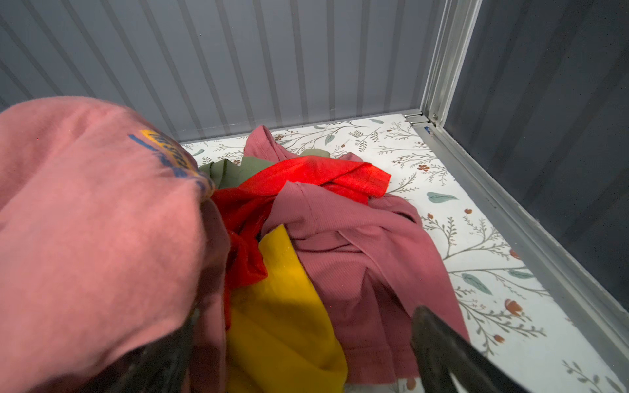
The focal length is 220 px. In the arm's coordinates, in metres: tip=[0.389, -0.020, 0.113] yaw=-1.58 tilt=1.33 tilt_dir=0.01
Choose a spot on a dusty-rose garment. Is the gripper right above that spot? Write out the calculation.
Dusty-rose garment: pixel (123, 199)
Spot straight below the gripper: (311, 359)
Gap right in the picture ≈ -0.059 m
Gap up in the picture ≈ 0.019 m
Picture right, in the arm's axes = (cos(yaw), sin(yaw)) = (cos(-1.58), sin(-1.58)) = (-0.009, -1.000)
Picture up, in the arm's axes = (-sin(yaw), cos(yaw)) = (1.000, -0.009)
Move = gap right × picture right + gap up × picture up = -0.059 × (-0.009, -1.000) + 0.019 × (1.000, -0.009) = (0.020, 0.059) m
Goal = tip + move = (0.389, -0.020) + (0.020, 0.059) = (0.409, 0.039) m
Length of the move = √(0.020² + 0.059²) = 0.062 m
Lined up (within 0.02 m)? 0.062 ≥ 0.02, so no
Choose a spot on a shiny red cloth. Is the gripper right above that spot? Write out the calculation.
Shiny red cloth: pixel (357, 180)
Spot straight below the gripper: (311, 359)
Gap right in the picture ≈ 0.051 m
Gap up in the picture ≈ 0.129 m
Picture right, in the arm's axes = (cos(yaw), sin(yaw)) = (cos(-1.58), sin(-1.58)) = (-0.009, -1.000)
Picture up, in the arm's axes = (-sin(yaw), cos(yaw)) = (1.000, -0.009)
Move = gap right × picture right + gap up × picture up = 0.051 × (-0.009, -1.000) + 0.129 × (1.000, -0.009) = (0.129, -0.052) m
Goal = tip + move = (0.389, -0.020) + (0.129, -0.052) = (0.518, -0.072) m
Length of the move = √(0.129² + (-0.052)²) = 0.139 m
Lined up (within 0.02 m)? 0.139 ≥ 0.02, so no
